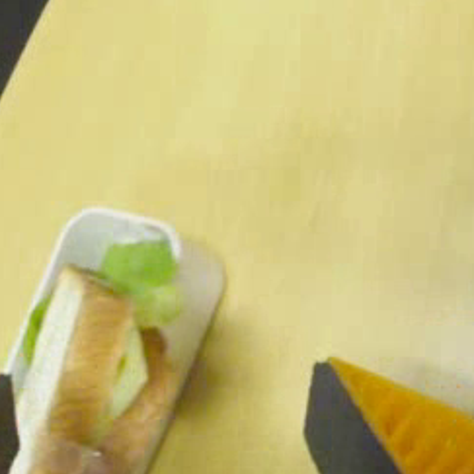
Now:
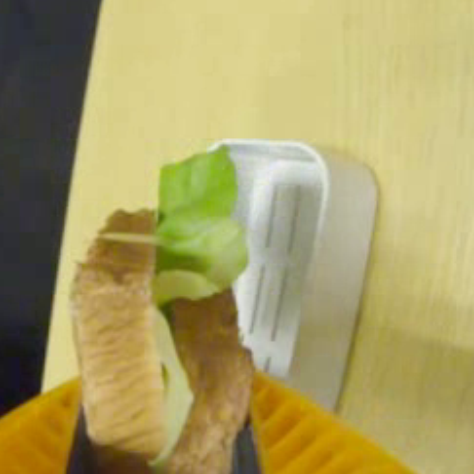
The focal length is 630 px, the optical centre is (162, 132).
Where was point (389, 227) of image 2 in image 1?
[226, 316]
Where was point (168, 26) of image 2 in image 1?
[63, 99]
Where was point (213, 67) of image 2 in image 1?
[92, 145]
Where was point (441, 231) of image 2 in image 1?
[263, 329]
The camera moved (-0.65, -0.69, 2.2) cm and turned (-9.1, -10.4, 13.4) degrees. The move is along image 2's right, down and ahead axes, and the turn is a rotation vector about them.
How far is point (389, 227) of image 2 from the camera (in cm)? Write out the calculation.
Match in image 1: (226, 316)
Lens distortion: too large to triangulate
Estimated depth ≈ 26.4 cm
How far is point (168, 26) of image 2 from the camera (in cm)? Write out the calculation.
Match in image 1: (63, 99)
Lens distortion: too large to triangulate
Estimated depth ≈ 39.1 cm
